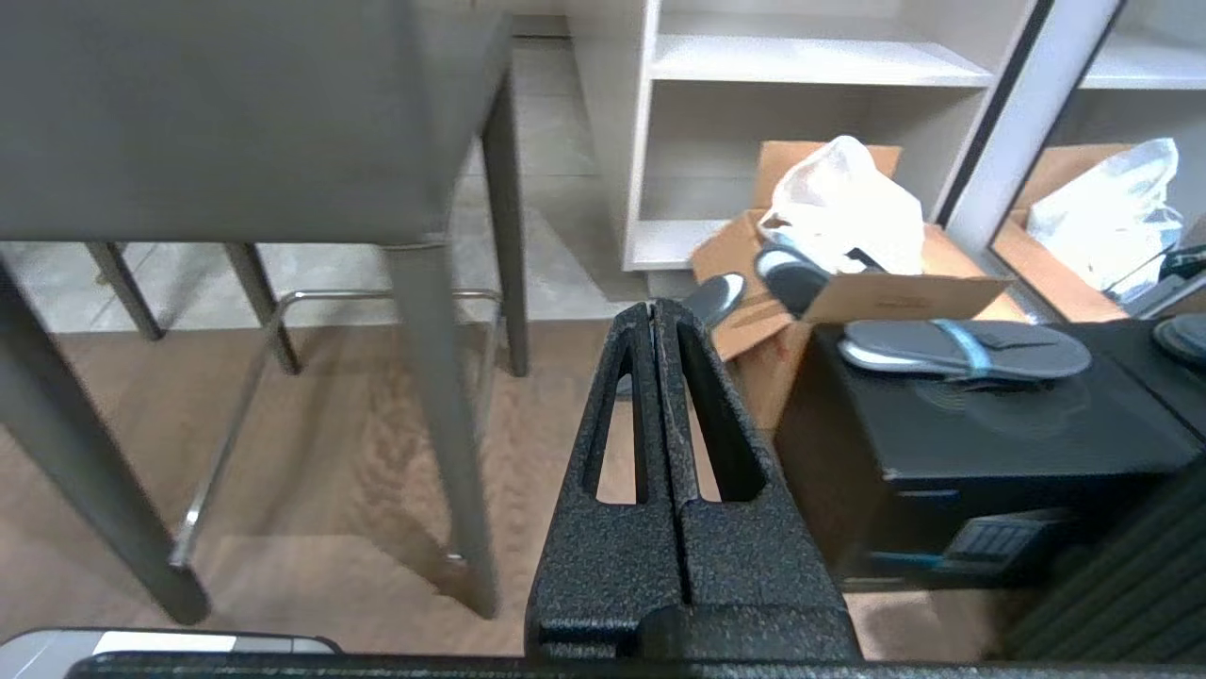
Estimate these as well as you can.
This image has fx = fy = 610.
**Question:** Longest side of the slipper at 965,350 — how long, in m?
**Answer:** About 0.293 meters, I think.

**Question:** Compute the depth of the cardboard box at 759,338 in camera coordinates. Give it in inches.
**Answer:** 33.3 inches or so.

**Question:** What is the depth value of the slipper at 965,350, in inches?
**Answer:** The camera is 27.5 inches from the slipper at 965,350.

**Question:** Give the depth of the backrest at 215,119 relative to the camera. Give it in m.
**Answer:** The backrest at 215,119 sits about 0.328 meters away.

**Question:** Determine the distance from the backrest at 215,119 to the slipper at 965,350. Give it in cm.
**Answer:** roughly 74.0 centimeters

